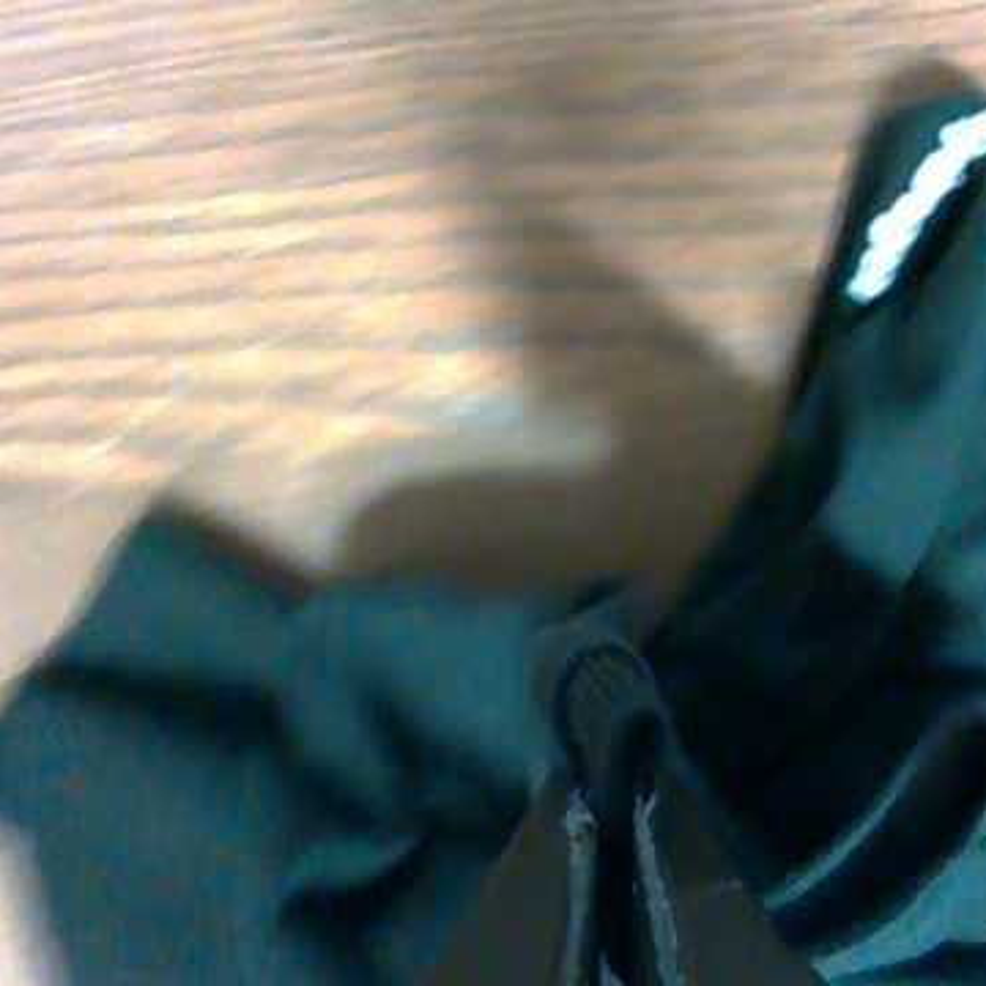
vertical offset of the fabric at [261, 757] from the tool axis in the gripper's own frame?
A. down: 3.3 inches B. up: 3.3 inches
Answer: A.
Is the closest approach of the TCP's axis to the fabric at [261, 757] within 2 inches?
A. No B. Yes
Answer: A.
